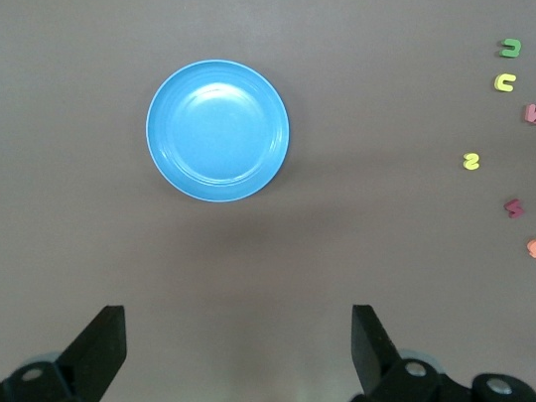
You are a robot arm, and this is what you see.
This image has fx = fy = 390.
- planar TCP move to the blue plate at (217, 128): Left by 56 millimeters, up by 84 millimeters
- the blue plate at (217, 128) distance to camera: 546 millimeters
